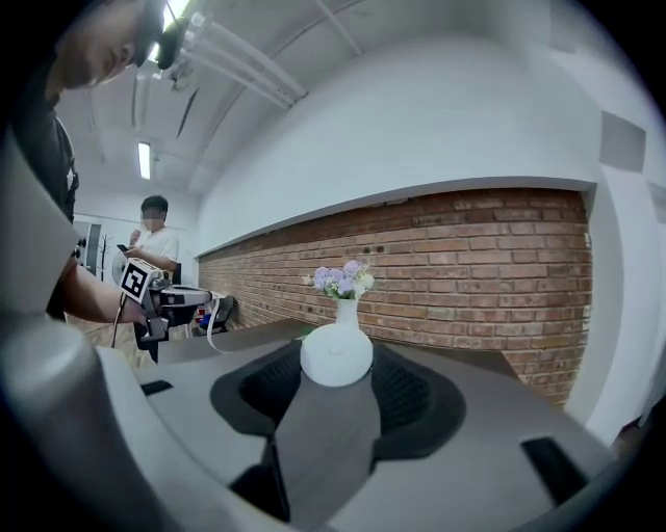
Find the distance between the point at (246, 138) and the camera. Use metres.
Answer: 1.720 m
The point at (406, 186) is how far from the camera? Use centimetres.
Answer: 55.9 cm
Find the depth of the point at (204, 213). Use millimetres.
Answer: 2631 mm
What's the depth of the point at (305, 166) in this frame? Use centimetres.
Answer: 90.6 cm
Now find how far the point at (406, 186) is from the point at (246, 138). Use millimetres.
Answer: 2524 mm
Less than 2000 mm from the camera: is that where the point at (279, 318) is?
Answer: yes
